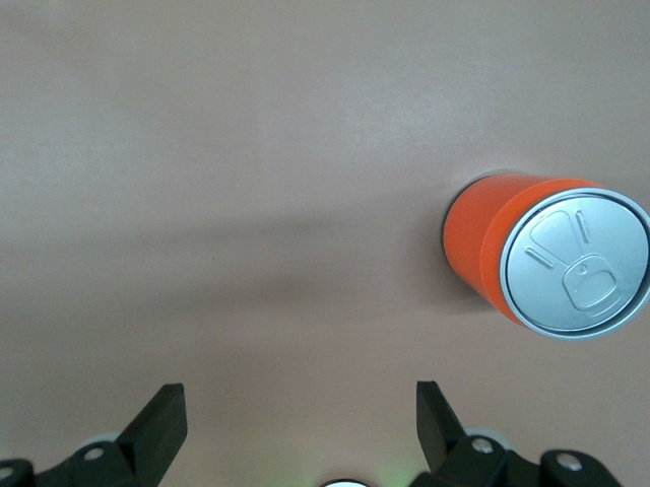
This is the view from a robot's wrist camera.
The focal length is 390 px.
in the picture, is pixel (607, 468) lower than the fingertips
yes

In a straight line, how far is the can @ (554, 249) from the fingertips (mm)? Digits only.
344

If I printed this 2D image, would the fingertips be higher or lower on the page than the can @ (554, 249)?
lower

